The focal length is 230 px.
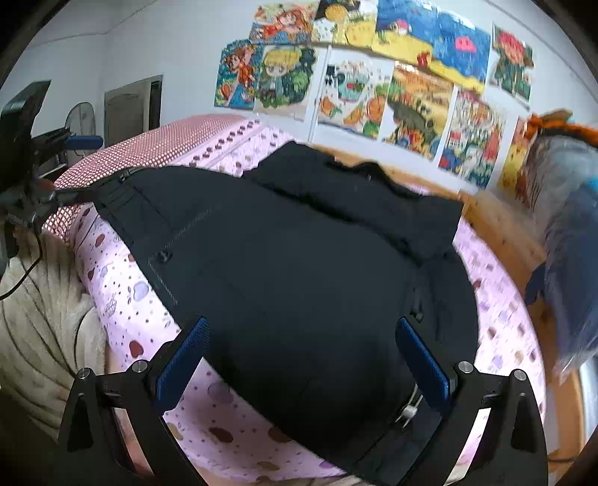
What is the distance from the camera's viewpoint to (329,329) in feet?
0.508

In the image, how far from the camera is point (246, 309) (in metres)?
0.154

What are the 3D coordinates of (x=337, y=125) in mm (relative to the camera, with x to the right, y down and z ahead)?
(151, -526, 848)

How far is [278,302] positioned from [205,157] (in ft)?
1.512

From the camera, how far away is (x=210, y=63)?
0.819 meters

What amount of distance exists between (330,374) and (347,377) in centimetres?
1.2

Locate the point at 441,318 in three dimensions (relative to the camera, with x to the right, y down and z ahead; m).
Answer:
(0.152, 0.071, 0.212)

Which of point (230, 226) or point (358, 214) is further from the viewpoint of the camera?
point (358, 214)

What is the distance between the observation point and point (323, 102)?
2.657 ft

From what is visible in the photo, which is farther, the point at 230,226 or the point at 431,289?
the point at 431,289

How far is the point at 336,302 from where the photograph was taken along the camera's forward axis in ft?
0.549

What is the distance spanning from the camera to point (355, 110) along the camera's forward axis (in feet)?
2.588

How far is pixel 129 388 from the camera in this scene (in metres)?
0.051

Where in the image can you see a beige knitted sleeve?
(41,317)

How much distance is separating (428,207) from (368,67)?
656 millimetres

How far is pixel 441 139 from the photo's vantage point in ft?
2.376

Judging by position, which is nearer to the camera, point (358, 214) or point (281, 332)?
point (281, 332)

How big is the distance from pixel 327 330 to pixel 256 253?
7.9 cm
